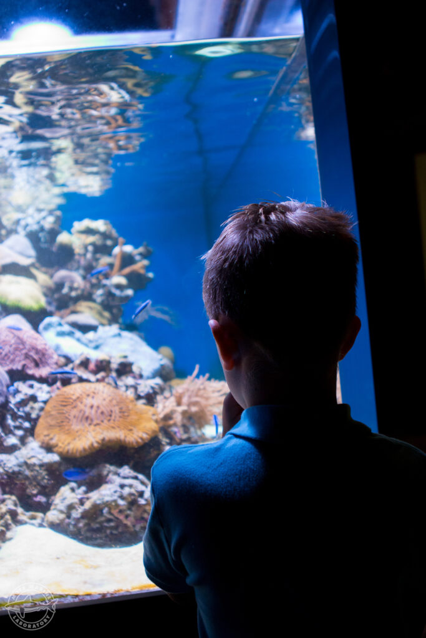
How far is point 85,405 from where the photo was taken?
3.94m

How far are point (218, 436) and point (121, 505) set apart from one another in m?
1.56

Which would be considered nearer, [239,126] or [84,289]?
[84,289]

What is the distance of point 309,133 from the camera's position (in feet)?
27.2

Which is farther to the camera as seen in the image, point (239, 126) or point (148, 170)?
point (148, 170)

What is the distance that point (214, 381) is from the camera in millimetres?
6035

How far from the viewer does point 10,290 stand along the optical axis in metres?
4.66

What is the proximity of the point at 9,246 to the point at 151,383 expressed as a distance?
364 cm

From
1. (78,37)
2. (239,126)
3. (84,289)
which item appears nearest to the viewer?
(78,37)

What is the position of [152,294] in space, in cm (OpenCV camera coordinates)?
(-151, -61, 925)

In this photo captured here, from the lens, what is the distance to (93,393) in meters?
4.08

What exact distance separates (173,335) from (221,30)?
692 cm

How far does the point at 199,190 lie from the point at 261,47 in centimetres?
883

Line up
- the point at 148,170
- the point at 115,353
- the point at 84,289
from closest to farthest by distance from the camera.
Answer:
the point at 115,353
the point at 84,289
the point at 148,170

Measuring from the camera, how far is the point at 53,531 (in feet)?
11.1

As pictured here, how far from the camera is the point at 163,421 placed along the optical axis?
461 cm

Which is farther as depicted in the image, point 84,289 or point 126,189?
point 126,189

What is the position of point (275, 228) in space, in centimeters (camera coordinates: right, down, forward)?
(15, -22, 89)

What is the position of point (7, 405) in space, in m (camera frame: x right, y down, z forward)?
(-2.12, 0.90, 3.82)

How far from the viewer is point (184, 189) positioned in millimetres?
13195

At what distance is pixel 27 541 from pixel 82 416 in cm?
115

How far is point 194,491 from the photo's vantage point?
0.84 m

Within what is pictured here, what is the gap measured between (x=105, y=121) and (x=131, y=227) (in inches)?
210
